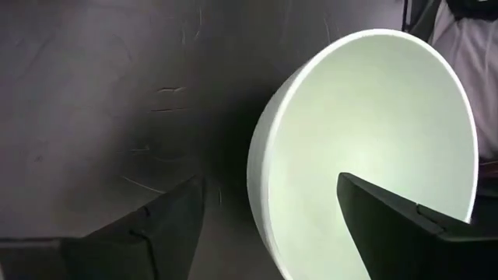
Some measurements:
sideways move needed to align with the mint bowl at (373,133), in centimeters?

The side-to-side move that centers the gripper on the mint bowl at (373,133) is 7.6 centimeters right.

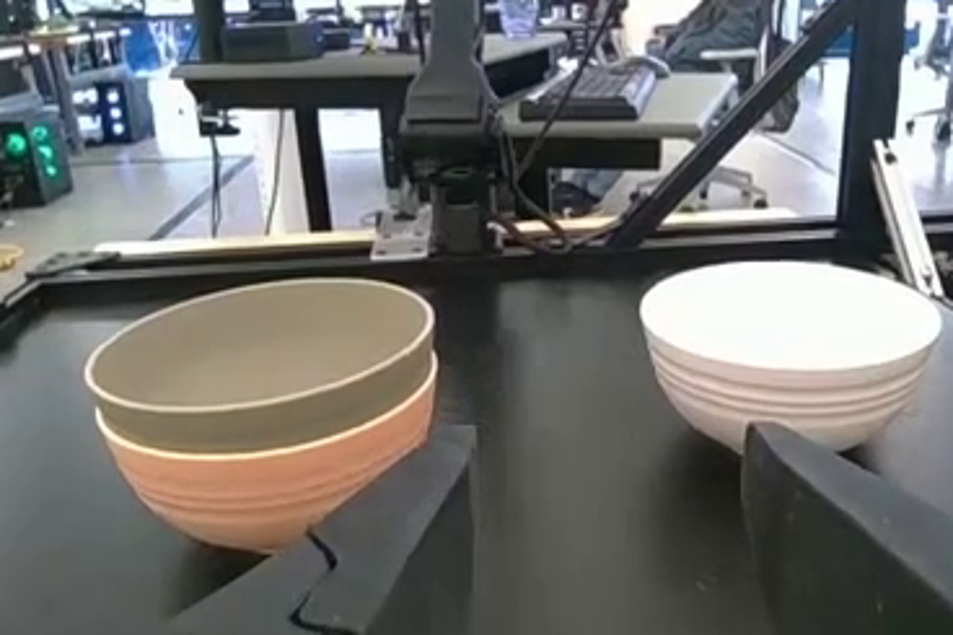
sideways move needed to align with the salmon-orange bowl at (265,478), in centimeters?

The side-to-side move that centers the gripper on the salmon-orange bowl at (265,478) is 11.7 centimeters left.

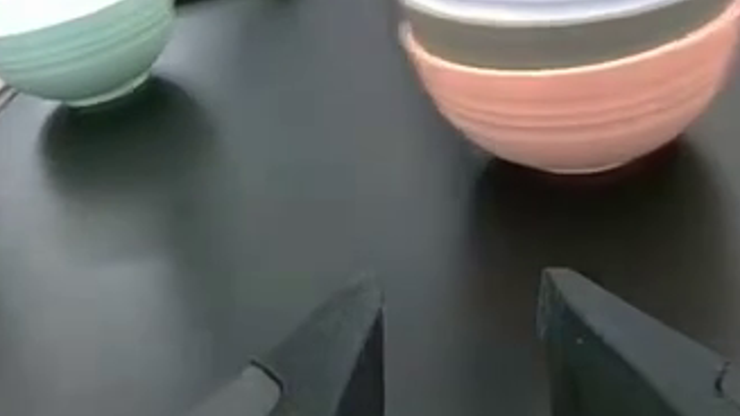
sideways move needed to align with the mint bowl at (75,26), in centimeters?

The side-to-side move that centers the gripper on the mint bowl at (75,26) is 21.4 centimeters left.

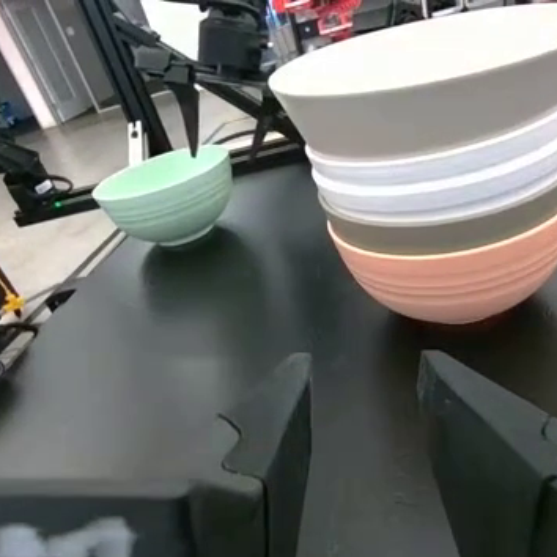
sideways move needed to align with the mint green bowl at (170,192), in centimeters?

The side-to-side move that centers the gripper on the mint green bowl at (170,192) is 14.8 centimeters left.

